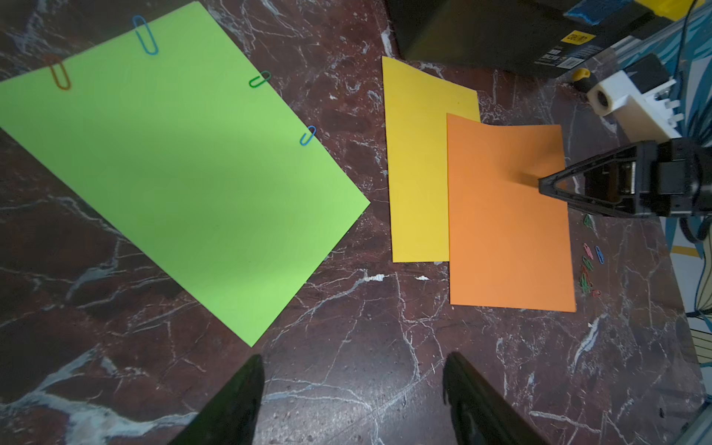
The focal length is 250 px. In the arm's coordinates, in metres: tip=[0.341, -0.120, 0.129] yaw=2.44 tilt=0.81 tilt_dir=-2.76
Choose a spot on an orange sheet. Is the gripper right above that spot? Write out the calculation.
Orange sheet: pixel (505, 230)
Going straight down, the gripper lands at: (292, 322)
Error right in the picture ≈ 0.254 m
Error up in the picture ≈ 0.085 m
Picture right, in the arm's axes = (cos(yaw), sin(yaw)) = (cos(2.44), sin(2.44)) = (-0.764, 0.645)
Picture up, in the arm's axes = (-sin(yaw), cos(yaw)) = (-0.645, -0.764)
Move = error right × picture right + error up × picture up = 0.254 × (-0.764, 0.645) + 0.085 × (-0.645, -0.764) = (-0.249, 0.099) m
Target = tip + move = (0.341, -0.120) + (-0.249, 0.099) = (0.092, -0.021) m
Length of the move = √((-0.249)² + 0.099²) = 0.268 m
Lined up (within 0.02 m)? 0.268 ≥ 0.02, so no
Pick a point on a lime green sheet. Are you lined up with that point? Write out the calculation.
Lime green sheet: pixel (173, 173)
Going straight down, the gripper lands at: (292, 322)
Error right in the picture ≈ -0.089 m
Error up in the picture ≈ 0.099 m
Picture right, in the arm's axes = (cos(yaw), sin(yaw)) = (cos(2.44), sin(2.44)) = (-0.764, 0.645)
Picture up, in the arm's axes = (-sin(yaw), cos(yaw)) = (-0.645, -0.764)
Move = error right × picture right + error up × picture up = -0.089 × (-0.764, 0.645) + 0.099 × (-0.645, -0.764) = (0.004, -0.133) m
Target = tip + move = (0.341, -0.120) + (0.004, -0.133) = (0.345, -0.253) m
Length of the move = √(0.004² + (-0.133)²) = 0.133 m
Lined up (within 0.02 m)? 0.133 ≥ 0.02, so no
